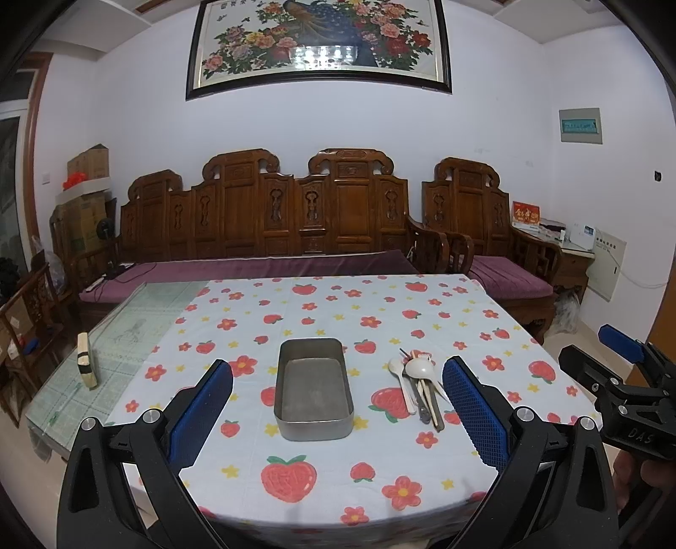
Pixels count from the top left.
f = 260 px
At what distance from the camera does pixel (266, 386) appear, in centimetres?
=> approx. 46.5cm
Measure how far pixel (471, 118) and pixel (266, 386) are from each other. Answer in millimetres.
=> approx. 1948mm
